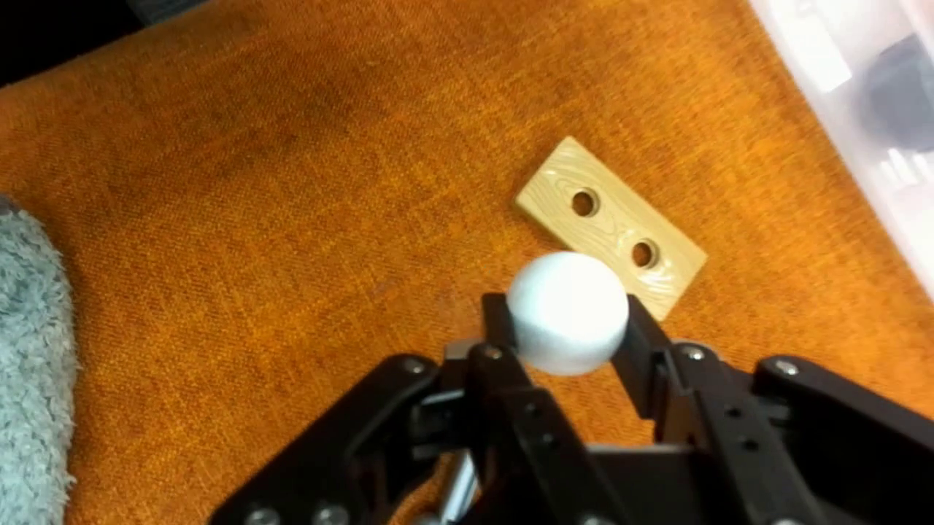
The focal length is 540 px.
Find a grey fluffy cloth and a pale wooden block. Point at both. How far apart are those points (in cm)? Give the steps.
Grey fluffy cloth: at (32, 371), depth ~ 19.1 cm
Pale wooden block: at (616, 227), depth ~ 24.4 cm
Gap in the image plane ~ 22.9 cm
Depth gap = 24.4 - 19.1 = 5.3 cm
Total distance = sqrt(gap in the image plane**2 + depth gap**2) = sqrt(22.9**2 + 5.3**2) = 23.5 cm
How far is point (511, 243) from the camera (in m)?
0.250
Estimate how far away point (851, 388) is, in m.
0.113
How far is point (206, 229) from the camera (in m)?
0.232
